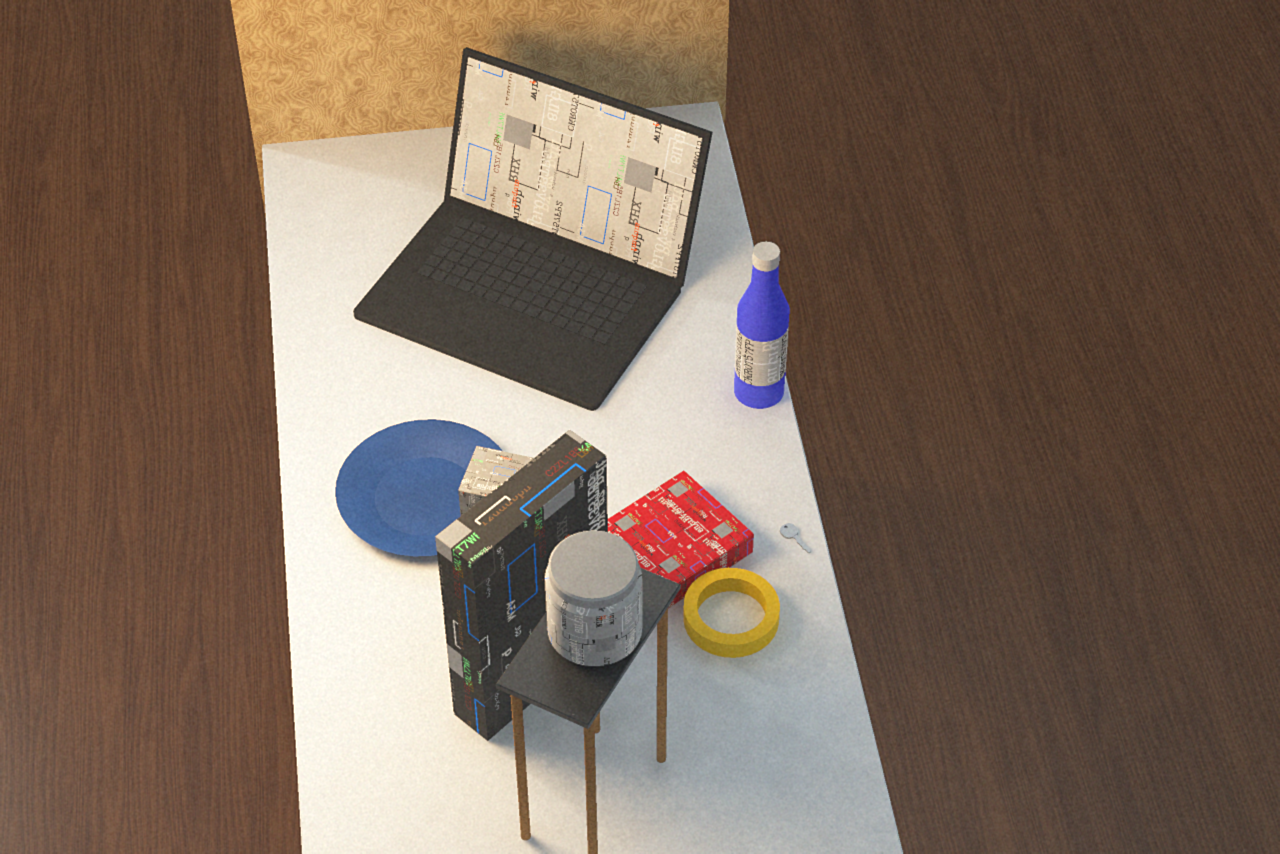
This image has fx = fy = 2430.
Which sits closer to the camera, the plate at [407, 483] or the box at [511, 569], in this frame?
The box

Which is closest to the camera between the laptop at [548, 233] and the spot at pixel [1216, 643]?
The laptop at [548, 233]

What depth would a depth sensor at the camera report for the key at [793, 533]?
Roughly 2.74 m

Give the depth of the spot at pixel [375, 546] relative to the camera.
Roughly 2.70 m

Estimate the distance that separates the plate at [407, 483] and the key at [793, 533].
Roughly 0.45 m

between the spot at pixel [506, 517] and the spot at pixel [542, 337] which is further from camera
The spot at pixel [542, 337]

